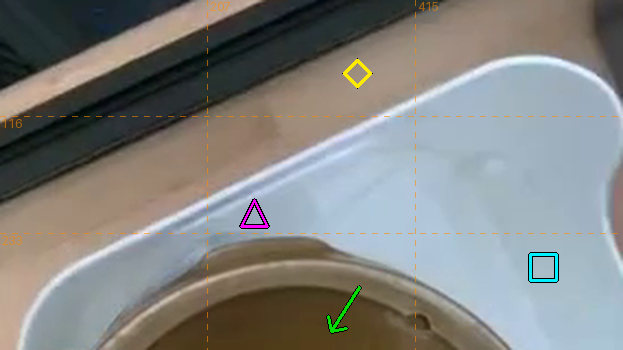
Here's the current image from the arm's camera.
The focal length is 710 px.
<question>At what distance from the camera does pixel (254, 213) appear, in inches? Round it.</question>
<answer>8 inches</answer>
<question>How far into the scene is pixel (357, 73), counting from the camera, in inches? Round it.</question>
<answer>9 inches</answer>
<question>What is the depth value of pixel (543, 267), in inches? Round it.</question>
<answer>9 inches</answer>
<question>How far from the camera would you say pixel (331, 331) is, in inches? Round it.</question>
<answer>3 inches</answer>
